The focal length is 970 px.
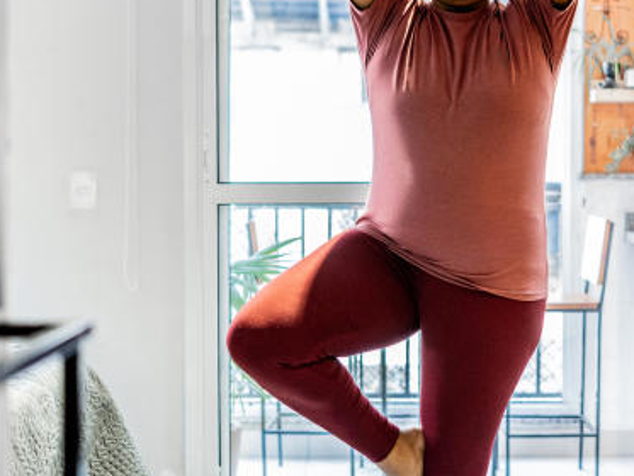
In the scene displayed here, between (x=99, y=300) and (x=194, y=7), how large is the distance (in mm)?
960

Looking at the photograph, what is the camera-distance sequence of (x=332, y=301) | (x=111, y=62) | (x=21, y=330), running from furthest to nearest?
(x=111, y=62)
(x=332, y=301)
(x=21, y=330)

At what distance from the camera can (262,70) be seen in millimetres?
3126

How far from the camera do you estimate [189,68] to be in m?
3.04

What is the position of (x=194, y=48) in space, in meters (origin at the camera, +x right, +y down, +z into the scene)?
(-0.38, -0.59, 3.04)

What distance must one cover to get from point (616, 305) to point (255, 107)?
189cm

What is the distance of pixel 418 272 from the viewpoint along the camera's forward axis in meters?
1.94

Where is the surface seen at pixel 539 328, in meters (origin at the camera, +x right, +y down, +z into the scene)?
(0.46, 0.19, 1.99)

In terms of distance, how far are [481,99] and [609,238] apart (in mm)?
1747

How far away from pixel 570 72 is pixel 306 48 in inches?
58.0

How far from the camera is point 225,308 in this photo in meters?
3.10

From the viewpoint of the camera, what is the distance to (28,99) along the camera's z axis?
10.1ft

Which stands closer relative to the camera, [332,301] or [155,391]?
[332,301]

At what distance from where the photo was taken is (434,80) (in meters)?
1.94

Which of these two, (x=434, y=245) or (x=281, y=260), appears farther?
(x=281, y=260)

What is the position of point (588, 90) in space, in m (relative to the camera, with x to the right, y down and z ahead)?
(1.15, -0.62, 4.05)

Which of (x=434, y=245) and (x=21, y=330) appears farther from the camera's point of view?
(x=434, y=245)

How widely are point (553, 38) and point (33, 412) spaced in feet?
4.60

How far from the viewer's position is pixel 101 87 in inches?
120

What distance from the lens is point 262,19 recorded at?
3.14 metres

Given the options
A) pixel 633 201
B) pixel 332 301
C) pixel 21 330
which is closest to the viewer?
pixel 21 330

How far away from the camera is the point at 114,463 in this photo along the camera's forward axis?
254 cm

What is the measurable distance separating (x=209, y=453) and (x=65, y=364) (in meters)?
2.20
